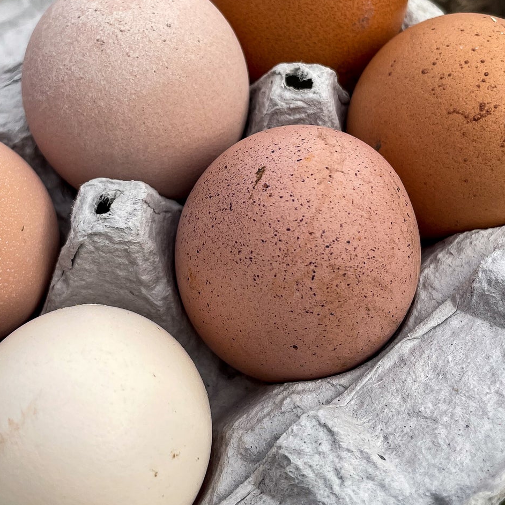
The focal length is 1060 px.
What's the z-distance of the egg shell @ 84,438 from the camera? Depth: 6.8in.
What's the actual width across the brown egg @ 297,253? I'd estimate 1.7in.
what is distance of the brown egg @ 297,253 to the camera Approximately 7.2in.
